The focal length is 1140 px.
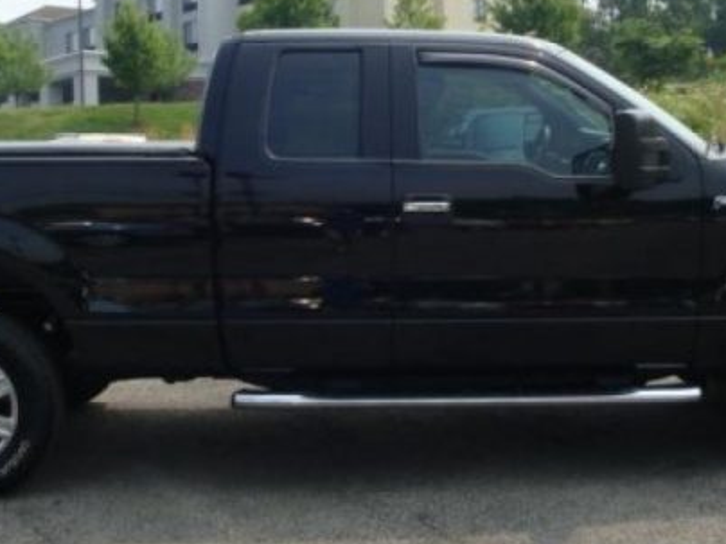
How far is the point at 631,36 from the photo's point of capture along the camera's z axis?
57.5 metres

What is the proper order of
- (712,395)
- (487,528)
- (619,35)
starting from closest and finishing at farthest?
(487,528) < (712,395) < (619,35)

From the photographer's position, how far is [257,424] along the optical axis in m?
6.25

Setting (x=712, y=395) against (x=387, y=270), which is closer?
(x=387, y=270)

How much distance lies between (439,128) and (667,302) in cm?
127

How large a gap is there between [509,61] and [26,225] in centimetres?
226

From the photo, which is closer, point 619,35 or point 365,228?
point 365,228

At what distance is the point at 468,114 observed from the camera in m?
5.09

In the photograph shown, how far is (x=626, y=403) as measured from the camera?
5.03 m

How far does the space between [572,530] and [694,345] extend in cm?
113

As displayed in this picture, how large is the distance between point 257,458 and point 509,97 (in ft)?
6.96

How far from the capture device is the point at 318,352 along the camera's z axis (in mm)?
5029

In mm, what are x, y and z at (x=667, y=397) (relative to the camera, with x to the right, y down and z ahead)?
(1315, 541, 4988)

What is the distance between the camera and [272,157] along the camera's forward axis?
196 inches

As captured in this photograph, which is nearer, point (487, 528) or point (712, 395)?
point (487, 528)

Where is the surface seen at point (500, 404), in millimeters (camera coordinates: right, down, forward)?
(596, 576, 4997)

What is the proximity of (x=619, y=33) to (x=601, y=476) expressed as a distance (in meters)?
69.3

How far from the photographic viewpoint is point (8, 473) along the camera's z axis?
16.2 ft

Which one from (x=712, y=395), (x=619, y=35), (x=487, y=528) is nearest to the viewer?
(x=487, y=528)

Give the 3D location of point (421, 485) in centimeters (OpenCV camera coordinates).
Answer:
(26, 95, 512)

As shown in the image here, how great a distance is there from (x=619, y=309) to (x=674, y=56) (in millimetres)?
51256

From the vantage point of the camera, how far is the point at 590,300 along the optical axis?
16.6 feet

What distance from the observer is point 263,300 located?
497 centimetres
